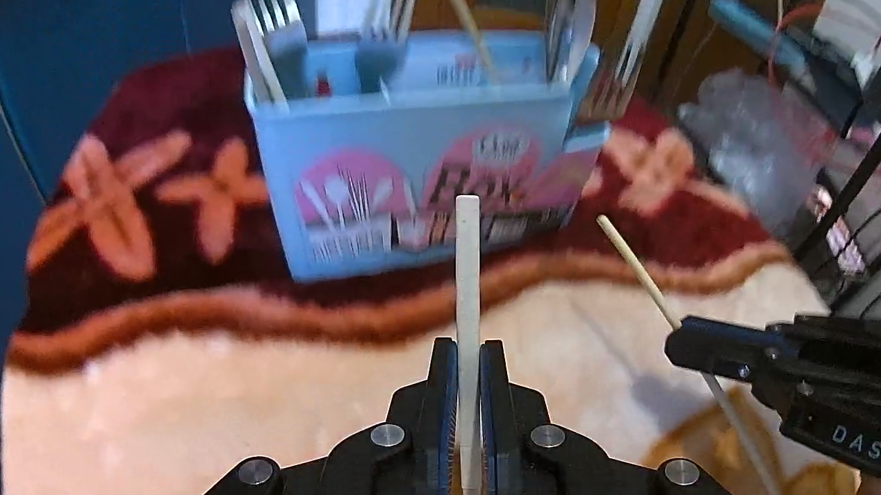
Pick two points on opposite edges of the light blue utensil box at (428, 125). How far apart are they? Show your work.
Actual size: about 12.6 cm
Edge pixels: (415, 32), (448, 258)
Apparent size = sqrt((448 - 415)^2 + (258 - 32)^2) = 228 px
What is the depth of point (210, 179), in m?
0.254
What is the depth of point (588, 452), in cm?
7.3
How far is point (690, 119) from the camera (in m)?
0.540
